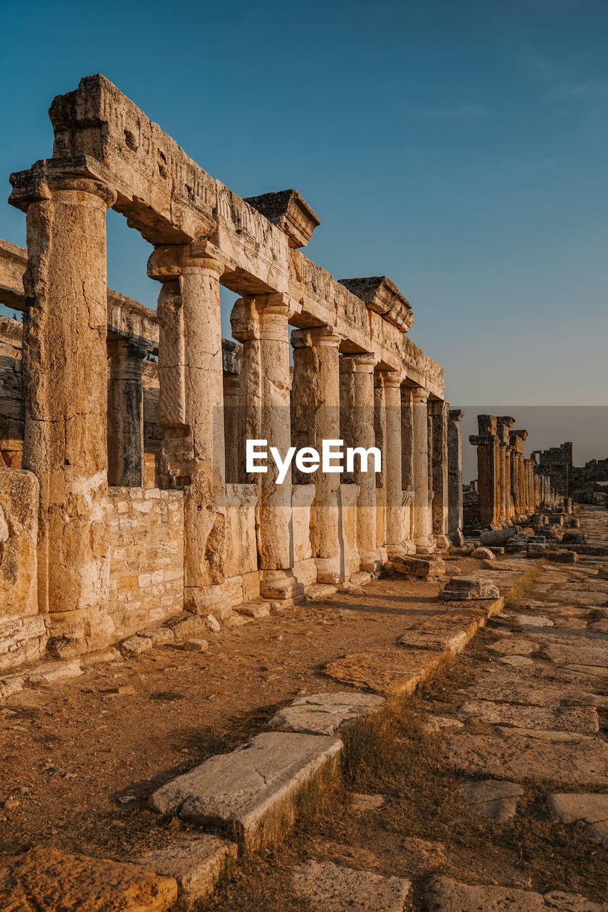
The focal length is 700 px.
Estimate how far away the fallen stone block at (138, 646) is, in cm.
574.6
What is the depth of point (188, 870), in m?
2.445
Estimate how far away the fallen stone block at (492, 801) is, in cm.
327.9
